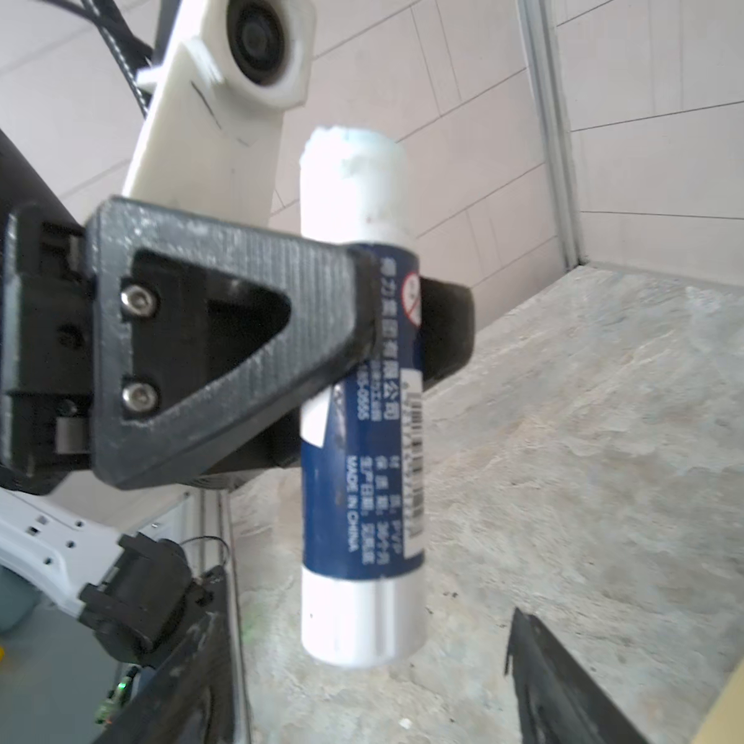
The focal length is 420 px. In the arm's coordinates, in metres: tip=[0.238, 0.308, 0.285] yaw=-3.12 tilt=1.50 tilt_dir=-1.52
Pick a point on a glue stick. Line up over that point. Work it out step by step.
Glue stick: pixel (360, 515)
Spot straight below the gripper: (362, 640)
Gap right in the picture ~ 0.013 m
Gap up in the picture ~ 0.000 m
Picture right, in the arm's axes = (cos(yaw), sin(yaw)) = (cos(-3.12), sin(-3.12)) = (-1.000, -0.022)
Picture up, in the arm's axes = (-sin(yaw), cos(yaw)) = (0.022, -1.000)
Move = gap right * picture right + gap up * picture up = 0.013 * (-1.000, -0.022) + 0.000 * (0.022, -1.000) = (-0.013, 0.000) m
New position = tip + move = (0.238, 0.308) + (-0.013, 0.000) = (0.225, 0.308) m
Distance to move = sqrt((-0.013)**2 + 0.000**2) = 0.013 m
Lined up already (within 0.02 m)? 0.013 < 0.02, so yes
